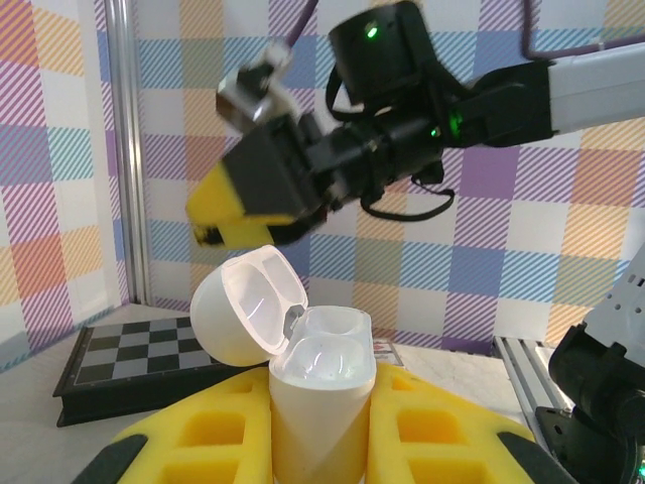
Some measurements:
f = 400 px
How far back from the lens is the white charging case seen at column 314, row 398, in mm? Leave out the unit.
67
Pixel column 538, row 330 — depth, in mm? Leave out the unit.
701
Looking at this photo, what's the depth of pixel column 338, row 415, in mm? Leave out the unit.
68
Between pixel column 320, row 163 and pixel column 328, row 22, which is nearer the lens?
pixel column 320, row 163
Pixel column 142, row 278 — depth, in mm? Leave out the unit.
854
